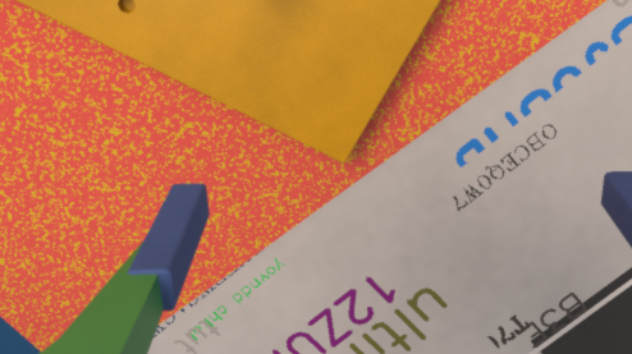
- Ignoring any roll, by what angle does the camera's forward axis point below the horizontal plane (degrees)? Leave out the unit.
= 67
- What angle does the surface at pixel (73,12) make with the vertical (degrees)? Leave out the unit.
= 90
